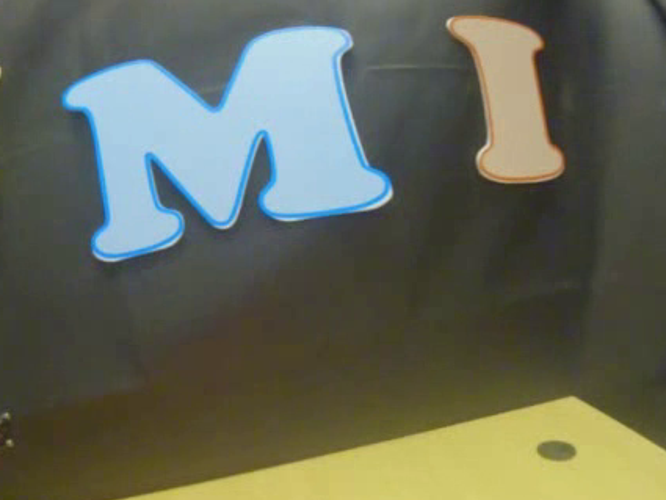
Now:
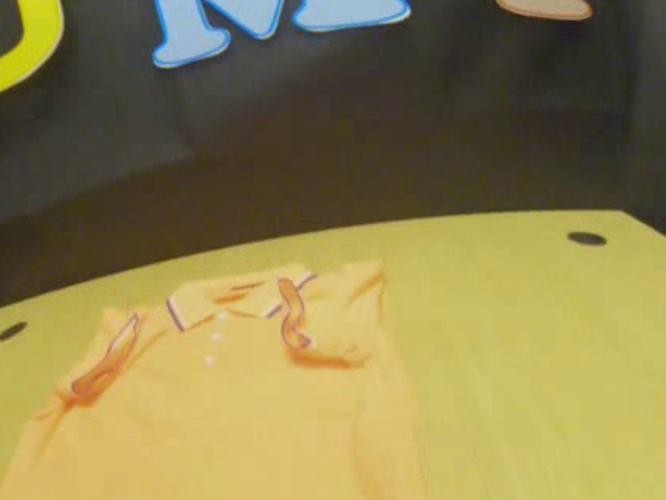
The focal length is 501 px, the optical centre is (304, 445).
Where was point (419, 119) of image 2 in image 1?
[385, 332]
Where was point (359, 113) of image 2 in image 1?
[323, 329]
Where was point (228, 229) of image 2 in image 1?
[177, 464]
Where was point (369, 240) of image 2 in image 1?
[339, 480]
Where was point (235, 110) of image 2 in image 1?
[186, 325]
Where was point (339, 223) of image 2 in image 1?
[298, 453]
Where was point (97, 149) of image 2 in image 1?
[27, 363]
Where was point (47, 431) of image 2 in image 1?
out of view
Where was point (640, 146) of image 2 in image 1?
[597, 327]
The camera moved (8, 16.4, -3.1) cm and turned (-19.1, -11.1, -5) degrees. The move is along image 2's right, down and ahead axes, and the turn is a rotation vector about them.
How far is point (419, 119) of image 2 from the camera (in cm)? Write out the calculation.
In image 1: (385, 332)
Lens distortion: too large to triangulate
Depth ≈ 53.5 cm
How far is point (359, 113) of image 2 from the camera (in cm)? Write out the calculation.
In image 1: (323, 329)
Lens distortion: too large to triangulate
Depth ≈ 53.3 cm
